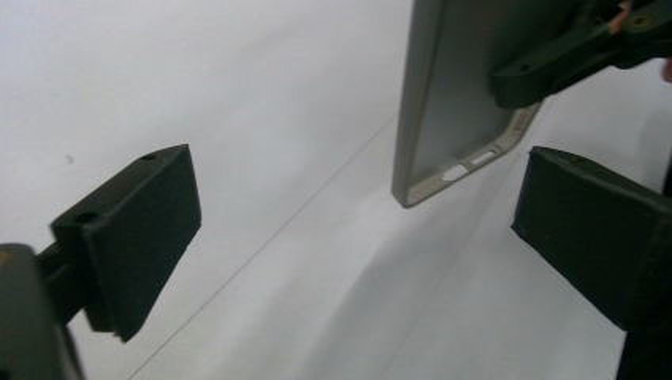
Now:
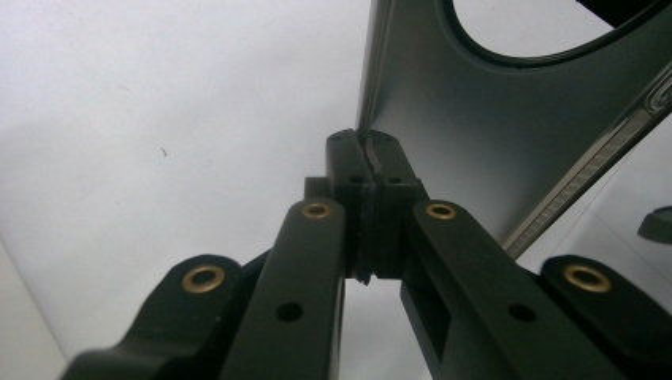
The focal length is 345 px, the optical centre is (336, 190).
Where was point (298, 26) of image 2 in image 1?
[210, 15]
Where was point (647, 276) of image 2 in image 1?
hidden
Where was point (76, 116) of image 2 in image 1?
out of view
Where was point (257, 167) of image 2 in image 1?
hidden
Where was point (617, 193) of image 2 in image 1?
[547, 139]
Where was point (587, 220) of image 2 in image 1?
[521, 168]
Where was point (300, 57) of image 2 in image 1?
[214, 47]
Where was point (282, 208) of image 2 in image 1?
[206, 198]
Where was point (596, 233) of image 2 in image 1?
hidden
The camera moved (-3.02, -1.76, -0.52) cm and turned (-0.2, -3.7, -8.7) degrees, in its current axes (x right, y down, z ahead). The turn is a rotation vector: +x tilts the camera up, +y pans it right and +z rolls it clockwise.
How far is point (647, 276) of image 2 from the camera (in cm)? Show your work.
Same point in image 1: hidden, so can't triangulate
Depth ≈ 24.6 cm
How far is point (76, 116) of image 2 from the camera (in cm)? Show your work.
Same point in image 1: out of view, so can't triangulate
Depth ≈ 21.4 cm
